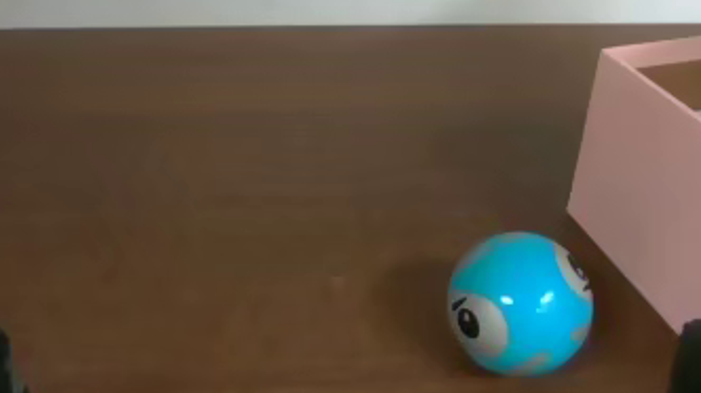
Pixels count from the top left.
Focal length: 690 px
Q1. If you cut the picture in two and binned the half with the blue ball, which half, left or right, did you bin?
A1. right

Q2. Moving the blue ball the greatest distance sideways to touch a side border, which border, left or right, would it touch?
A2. left

